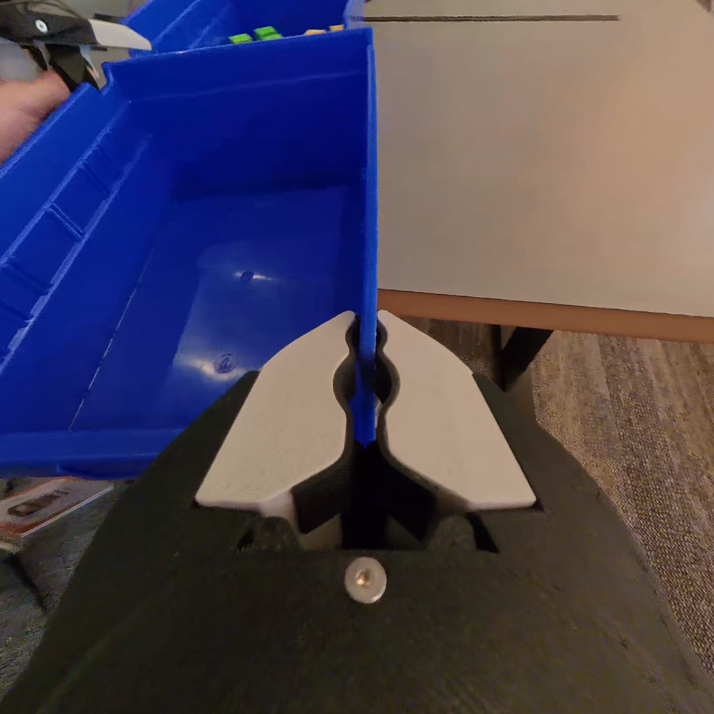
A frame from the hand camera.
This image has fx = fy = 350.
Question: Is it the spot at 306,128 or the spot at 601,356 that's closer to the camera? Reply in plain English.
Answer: Pretty sure it's the spot at 306,128.

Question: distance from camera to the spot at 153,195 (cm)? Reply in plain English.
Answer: 29.6 centimeters.

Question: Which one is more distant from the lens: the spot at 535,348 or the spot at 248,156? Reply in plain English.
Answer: I'd go with the spot at 535,348.

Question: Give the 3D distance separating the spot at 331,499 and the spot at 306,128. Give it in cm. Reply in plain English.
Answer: I get 32.2 centimeters.

